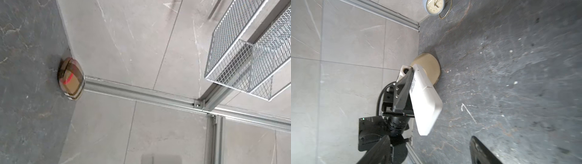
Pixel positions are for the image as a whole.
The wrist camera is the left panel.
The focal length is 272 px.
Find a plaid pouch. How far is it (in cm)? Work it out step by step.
Position in the image: (70, 84)
Opposite edges: (70, 57), (70, 98)
Apparent span = 98 − 57 = 41 px
True span ≈ 9.8 cm
Depth = focal length × true span / apparent span = 272 × 9.8 / 41 = 65.0 cm
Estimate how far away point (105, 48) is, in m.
0.705
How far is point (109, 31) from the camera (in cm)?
62.4
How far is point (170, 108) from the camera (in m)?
0.937
